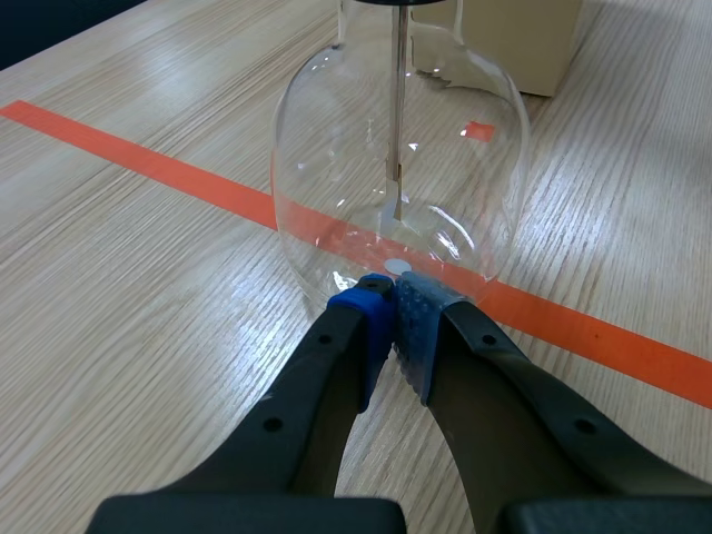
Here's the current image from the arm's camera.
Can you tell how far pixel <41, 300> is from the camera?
Approximately 0.202 metres.
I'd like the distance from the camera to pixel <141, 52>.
Approximately 0.367 metres.
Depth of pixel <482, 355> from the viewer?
Approximately 0.099 metres.
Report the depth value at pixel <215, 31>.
Approximately 0.383 metres.
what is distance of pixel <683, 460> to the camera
Approximately 0.141 metres.
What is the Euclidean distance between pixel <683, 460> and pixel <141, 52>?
Approximately 0.445 metres.
